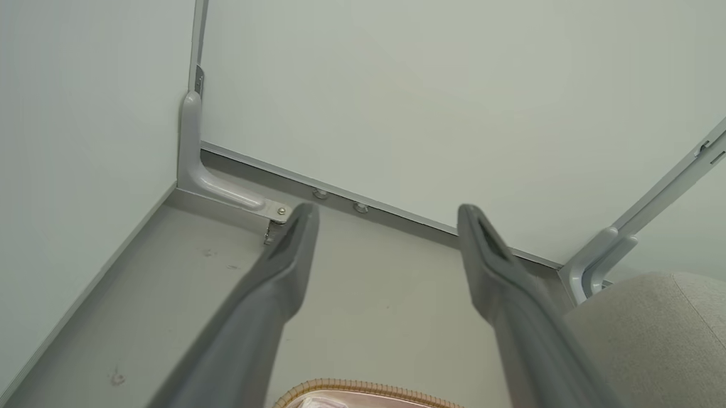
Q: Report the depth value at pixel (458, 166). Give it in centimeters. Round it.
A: Approximately 71 cm
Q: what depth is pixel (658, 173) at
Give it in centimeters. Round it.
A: Approximately 69 cm
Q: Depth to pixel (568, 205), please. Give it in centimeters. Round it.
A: Approximately 76 cm
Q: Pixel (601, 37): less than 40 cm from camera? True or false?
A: False
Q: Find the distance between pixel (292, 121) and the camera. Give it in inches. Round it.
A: Approximately 26 in
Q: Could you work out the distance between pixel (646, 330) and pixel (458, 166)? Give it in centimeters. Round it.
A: Approximately 42 cm
